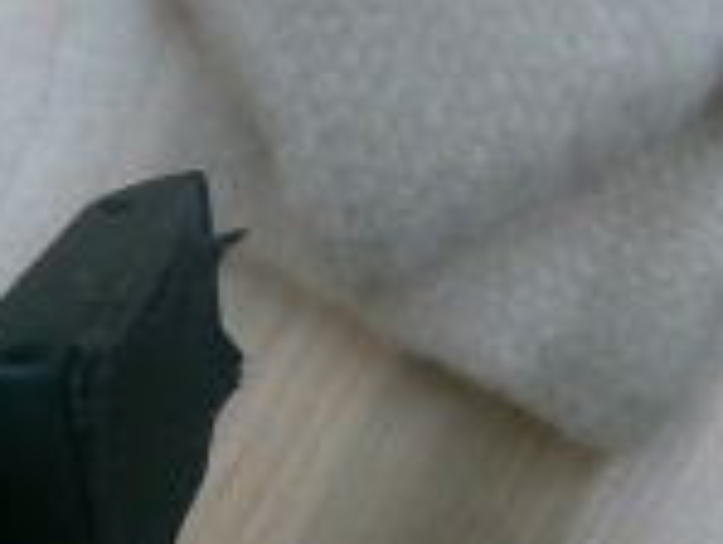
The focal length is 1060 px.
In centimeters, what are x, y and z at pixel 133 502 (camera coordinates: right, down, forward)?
(-1.7, 1.7, 8.1)

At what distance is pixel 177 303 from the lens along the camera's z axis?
91 mm

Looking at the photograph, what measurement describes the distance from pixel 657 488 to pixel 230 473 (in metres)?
0.057

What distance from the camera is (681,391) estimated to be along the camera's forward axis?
0.429 ft

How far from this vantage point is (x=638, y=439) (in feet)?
0.464

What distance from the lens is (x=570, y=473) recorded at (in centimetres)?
14.0

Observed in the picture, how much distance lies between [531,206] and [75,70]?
6.9cm

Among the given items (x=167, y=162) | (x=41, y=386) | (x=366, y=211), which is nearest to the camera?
(x=41, y=386)

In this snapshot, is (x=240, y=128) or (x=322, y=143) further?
(x=240, y=128)

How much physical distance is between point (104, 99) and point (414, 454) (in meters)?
0.066

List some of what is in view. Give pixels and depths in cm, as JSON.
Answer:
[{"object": "cuff", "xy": [497, 99], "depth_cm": 12.7}]

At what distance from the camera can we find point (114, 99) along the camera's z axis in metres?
0.152

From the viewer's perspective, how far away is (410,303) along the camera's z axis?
0.128 m

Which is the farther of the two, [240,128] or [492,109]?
[240,128]

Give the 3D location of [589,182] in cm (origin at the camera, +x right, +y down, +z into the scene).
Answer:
(2.9, -1.1, 13.1)

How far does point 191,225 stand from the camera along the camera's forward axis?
0.097 m

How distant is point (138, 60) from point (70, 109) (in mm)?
12

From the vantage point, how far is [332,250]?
127 mm
